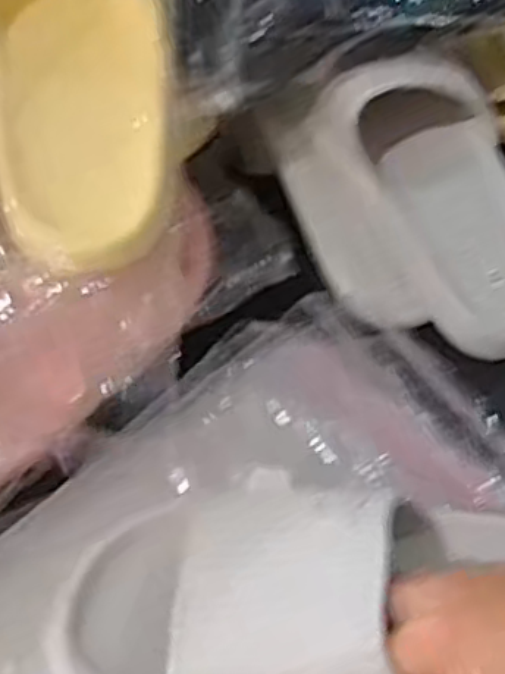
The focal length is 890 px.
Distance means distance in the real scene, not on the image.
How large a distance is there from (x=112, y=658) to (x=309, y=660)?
0.087m

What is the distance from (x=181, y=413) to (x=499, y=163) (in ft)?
0.871

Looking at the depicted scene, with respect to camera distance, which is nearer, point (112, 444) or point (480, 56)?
point (112, 444)

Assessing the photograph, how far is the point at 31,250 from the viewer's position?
0.449 metres

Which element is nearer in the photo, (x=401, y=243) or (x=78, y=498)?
(x=78, y=498)

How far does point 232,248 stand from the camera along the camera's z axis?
1.808 ft

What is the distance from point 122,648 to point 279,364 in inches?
7.44

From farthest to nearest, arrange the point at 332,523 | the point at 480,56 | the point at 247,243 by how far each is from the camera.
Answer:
the point at 480,56 → the point at 247,243 → the point at 332,523

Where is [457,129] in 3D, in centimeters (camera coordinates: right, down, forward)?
(12.8, -12.7, 57.3)

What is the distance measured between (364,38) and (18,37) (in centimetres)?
18.3

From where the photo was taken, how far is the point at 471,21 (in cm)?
56.2

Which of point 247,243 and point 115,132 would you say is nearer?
point 115,132

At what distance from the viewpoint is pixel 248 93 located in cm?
51.5

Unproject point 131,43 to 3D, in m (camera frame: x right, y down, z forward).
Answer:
(-0.058, -0.143, 0.481)

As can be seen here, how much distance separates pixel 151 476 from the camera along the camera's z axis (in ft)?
1.544

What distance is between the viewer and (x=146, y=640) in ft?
1.213

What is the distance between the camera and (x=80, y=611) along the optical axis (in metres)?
0.378

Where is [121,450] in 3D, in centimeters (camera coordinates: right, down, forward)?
(-6.9, 6.0, 47.8)

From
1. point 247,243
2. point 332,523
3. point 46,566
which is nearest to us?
point 332,523

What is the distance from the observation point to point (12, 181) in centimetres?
44.8

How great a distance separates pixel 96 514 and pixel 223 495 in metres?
0.066

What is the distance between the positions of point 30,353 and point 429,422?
0.715ft

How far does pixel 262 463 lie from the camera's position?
478mm
